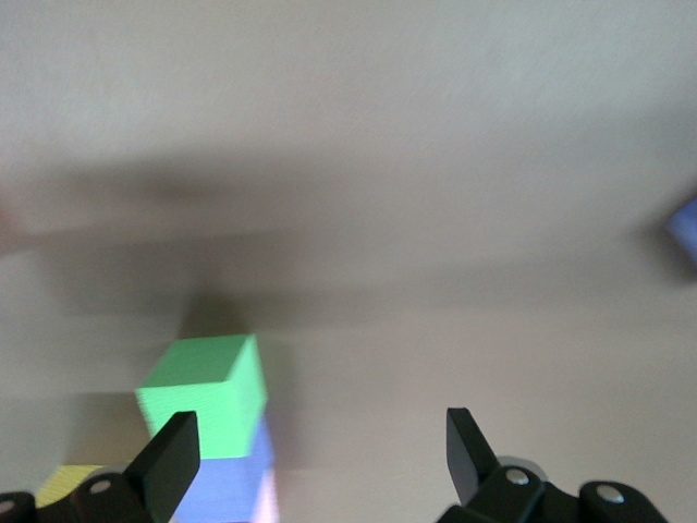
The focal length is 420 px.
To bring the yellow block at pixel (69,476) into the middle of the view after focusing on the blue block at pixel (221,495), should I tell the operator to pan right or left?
left
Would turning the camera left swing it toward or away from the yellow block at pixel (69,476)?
toward
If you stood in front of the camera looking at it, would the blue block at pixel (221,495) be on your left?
no
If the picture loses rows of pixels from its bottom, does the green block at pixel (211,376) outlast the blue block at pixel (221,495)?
yes
